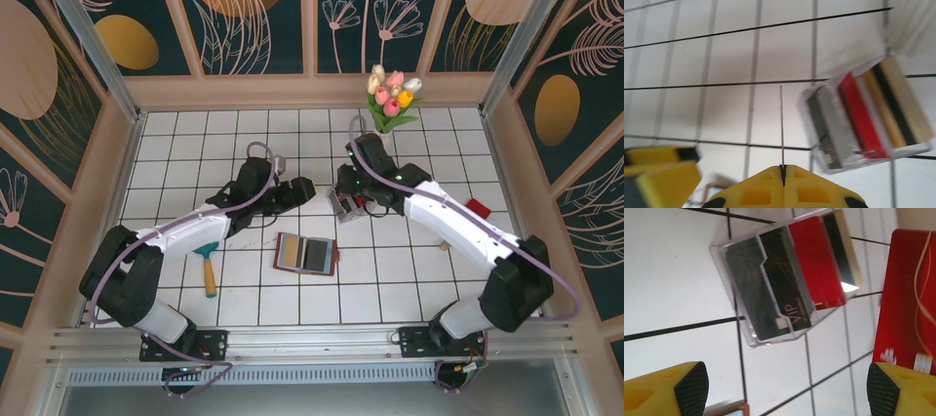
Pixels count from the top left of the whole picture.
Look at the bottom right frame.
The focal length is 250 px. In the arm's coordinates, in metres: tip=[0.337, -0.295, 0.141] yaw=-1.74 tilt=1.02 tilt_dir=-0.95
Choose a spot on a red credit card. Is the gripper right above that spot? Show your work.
Red credit card: at (928, 300)
Where the gripper would land: (650, 352)
Offset right in the image ≈ 0.081 m
Offset up in the image ≈ 0.031 m
Image right, in the arm's axes = (cos(yaw), sin(yaw)) = (cos(-1.74), sin(-1.74)) = (-0.168, -0.986)
Image up, in the arm's axes = (-sin(yaw), cos(yaw)) = (0.986, -0.168)
Move = offset right × image right + offset up × image up = 0.081 × (-0.168, -0.986) + 0.031 × (0.986, -0.168) = (0.017, -0.085) m
Target = tip + move = (0.337, -0.295) + (0.017, -0.085) = (0.354, -0.380) m
Length of the move = √(0.017² + (-0.085)²) = 0.087 m
Lined up (within 0.02 m)? 0.087 ≥ 0.02, so no
